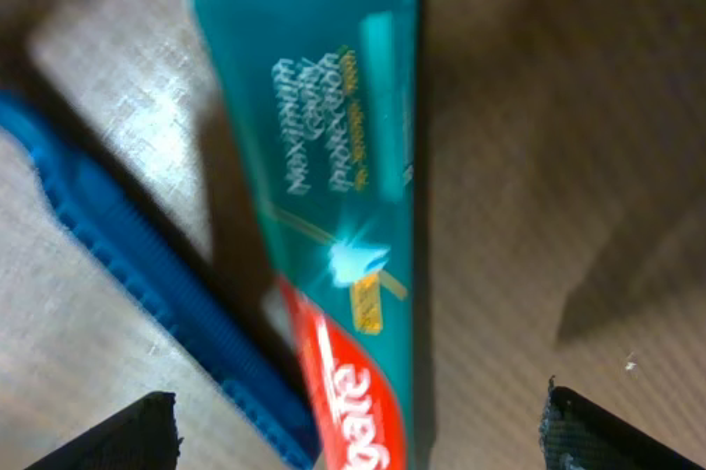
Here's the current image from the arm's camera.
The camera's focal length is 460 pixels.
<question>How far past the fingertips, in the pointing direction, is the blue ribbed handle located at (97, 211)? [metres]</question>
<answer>Looks like 0.007 metres.</answer>
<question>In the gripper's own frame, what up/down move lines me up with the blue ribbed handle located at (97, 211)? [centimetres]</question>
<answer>The gripper should go 4.2 centimetres up.</answer>
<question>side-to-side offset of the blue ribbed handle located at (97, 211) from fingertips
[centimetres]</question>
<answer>4.6 centimetres to the left, more or less.</answer>
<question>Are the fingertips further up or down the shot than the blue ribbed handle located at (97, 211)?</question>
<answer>In the shot, the fingertips appear further down.</answer>
